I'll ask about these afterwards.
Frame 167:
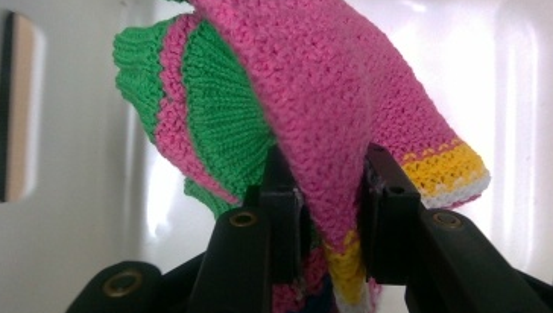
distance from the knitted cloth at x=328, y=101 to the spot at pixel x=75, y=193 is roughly 0.138 metres
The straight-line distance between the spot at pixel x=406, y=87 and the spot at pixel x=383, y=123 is 0.018 metres.
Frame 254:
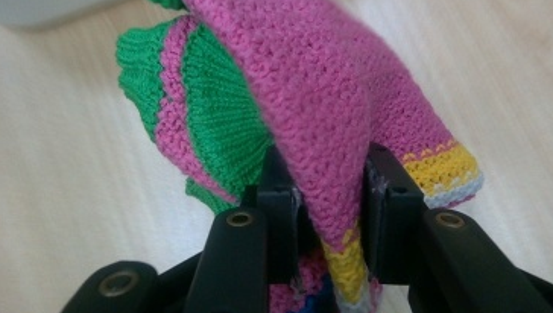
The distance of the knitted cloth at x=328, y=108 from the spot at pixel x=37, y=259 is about 0.192 metres.
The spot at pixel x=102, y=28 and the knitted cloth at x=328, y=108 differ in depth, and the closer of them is the knitted cloth at x=328, y=108.
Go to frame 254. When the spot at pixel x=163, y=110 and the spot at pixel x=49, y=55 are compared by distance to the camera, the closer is the spot at pixel x=163, y=110.
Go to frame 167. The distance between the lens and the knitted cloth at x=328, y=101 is 0.084 metres.
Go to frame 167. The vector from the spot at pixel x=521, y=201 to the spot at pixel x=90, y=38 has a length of 0.263 metres.
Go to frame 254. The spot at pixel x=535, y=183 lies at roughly 0.184 metres from the camera.
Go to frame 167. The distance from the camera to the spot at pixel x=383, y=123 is 0.115 metres.
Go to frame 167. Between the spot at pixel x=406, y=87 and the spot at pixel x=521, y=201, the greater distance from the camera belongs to the spot at pixel x=521, y=201.
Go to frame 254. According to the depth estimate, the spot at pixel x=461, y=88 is 0.191 metres from the camera.
